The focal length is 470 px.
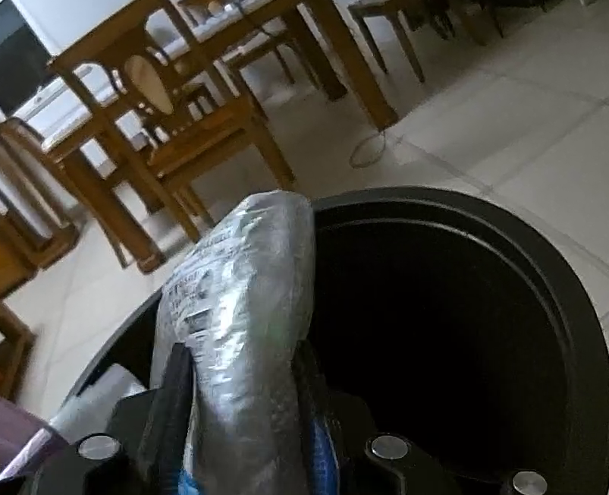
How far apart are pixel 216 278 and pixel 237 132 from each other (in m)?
1.70

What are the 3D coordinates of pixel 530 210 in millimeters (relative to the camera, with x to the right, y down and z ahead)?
(711, -113, 1351)

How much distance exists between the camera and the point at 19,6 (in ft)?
9.81

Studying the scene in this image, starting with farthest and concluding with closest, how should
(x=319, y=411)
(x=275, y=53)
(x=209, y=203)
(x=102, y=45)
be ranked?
1. (x=275, y=53)
2. (x=209, y=203)
3. (x=102, y=45)
4. (x=319, y=411)

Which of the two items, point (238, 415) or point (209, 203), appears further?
point (209, 203)

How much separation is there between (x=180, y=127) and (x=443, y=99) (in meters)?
1.27

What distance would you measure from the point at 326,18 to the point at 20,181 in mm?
2722

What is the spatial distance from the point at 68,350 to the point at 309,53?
2.25m

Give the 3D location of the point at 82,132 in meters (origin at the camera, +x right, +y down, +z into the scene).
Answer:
(-1.005, -0.535, 1.944)

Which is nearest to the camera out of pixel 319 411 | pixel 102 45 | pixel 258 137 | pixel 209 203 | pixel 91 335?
pixel 319 411

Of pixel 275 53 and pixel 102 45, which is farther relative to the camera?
pixel 275 53

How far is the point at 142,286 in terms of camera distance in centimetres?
224.0

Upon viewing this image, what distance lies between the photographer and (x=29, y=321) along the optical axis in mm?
2686

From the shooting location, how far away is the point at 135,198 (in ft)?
9.85

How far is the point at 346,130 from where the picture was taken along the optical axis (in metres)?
2.47

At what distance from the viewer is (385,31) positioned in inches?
129.72

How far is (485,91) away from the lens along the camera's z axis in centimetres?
204.0

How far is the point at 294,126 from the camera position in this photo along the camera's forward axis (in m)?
2.88

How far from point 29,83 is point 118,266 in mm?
2073

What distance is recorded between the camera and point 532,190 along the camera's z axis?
141.3 cm

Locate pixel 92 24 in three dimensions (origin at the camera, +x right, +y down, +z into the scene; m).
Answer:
(-1.663, -1.836, 3.247)

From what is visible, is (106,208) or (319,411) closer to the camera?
(319,411)

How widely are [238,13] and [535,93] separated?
1367 mm
